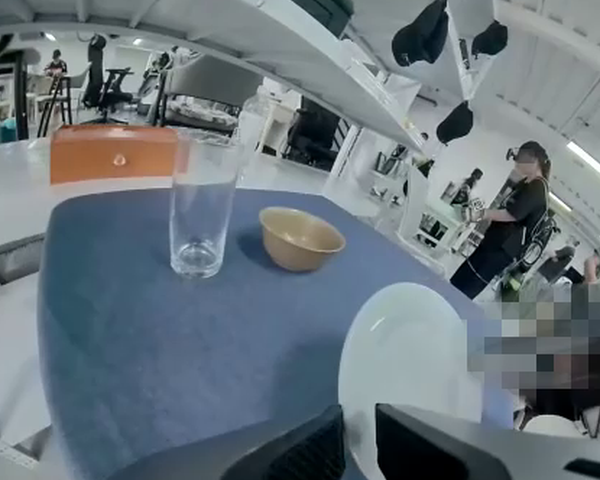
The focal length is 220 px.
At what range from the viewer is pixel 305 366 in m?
0.163

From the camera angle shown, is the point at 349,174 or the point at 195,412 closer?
the point at 195,412

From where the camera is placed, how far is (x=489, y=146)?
10.549ft

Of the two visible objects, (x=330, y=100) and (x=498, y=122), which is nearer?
(x=330, y=100)

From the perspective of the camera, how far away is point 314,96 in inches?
45.30

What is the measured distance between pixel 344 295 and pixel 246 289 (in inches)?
4.85

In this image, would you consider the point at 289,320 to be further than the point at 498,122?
No

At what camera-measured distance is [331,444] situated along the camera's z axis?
0.218 feet

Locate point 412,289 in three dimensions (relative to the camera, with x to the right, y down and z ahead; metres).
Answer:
(0.077, 0.033, 0.133)

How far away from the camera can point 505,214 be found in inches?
38.25

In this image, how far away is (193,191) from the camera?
18.0 centimetres

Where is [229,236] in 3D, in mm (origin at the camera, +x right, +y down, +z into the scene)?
(-98, -7, 311)

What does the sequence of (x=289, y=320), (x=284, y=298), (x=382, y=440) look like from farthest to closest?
(x=284, y=298)
(x=289, y=320)
(x=382, y=440)

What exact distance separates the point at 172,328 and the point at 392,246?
0.490 m

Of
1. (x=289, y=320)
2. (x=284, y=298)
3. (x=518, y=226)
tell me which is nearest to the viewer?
(x=289, y=320)

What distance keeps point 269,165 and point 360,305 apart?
0.773 meters

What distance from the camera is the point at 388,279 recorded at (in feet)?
1.149

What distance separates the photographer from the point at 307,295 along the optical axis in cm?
24.8

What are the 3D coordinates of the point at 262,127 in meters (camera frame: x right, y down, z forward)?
(-0.099, -0.277, 0.545)

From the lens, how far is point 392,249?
0.492 m

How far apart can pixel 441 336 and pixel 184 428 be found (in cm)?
19.3

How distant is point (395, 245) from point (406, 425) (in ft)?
1.715

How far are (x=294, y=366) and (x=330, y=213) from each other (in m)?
0.440
